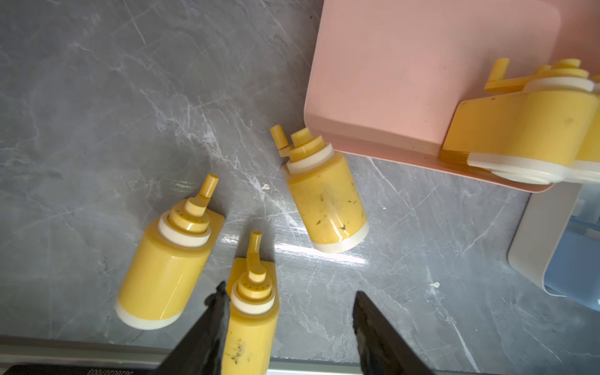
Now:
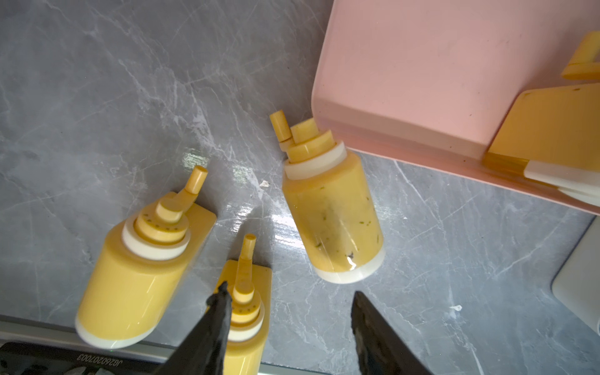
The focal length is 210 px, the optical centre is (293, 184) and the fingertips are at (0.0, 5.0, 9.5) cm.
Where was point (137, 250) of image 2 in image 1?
[172, 238]
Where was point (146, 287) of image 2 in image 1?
[181, 269]
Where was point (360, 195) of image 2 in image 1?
[346, 181]
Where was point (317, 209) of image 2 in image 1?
[316, 193]
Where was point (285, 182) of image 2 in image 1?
[288, 177]
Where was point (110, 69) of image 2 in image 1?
[132, 97]
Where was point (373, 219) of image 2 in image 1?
[358, 199]
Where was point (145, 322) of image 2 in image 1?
[176, 304]
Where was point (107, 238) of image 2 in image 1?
[147, 230]
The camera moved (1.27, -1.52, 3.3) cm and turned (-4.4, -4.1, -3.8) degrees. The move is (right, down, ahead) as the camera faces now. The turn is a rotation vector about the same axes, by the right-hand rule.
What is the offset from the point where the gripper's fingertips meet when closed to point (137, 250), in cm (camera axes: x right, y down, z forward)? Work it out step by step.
Same point in image 1: (172, 238)
Lens distortion: small
Corrected for the turn = (172, 238) rotated by (4.4, 4.1, 3.8) degrees = (190, 212)
Shift in x = 190 - 137 = 53 px
Pixels from centre = 190 - 293 = -103 px
Depth = (focal length * move right - pixels from centre * move ahead) / shift = (210 * 1.27 - (-103) * 3.3) / 53 = (266.7 - (-339.9)) / 53 = 606.6 / 53 = 11.4 cm
Right of the camera: about -8.4 cm
Down from the camera: about 3.4 cm
Offset = (right, down, depth) - fingertips = (-8.4, 3.4, 11.4) - (0.0, 5.0, 9.5) = (-8.4, -1.6, 1.9) cm
Would closing now pinch that exact spot? no
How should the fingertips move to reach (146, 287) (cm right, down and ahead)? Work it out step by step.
Same point in image 1: (181, 269)
Lens distortion: small
Corrected for the turn = (181, 269) rotated by (4.4, 4.1, 3.8) degrees = (198, 242)
Shift in x = 198 - 146 = 52 px
Pixels from centre = 198 - 293 = -95 px
Depth = (focal length * move right - pixels from centre * move ahead) / shift = (210 * 1.27 - (-95) * 3.3) / 52 = (266.7 - (-313.5)) / 52 = 580.2 / 52 = 11.2 cm
Right of the camera: about -7.8 cm
Down from the camera: about 5.2 cm
Offset = (right, down, depth) - fingertips = (-7.8, 5.2, 11.2) - (0.0, 5.0, 9.5) = (-7.8, 0.2, 1.7) cm
Would closing now pinch that exact spot? no
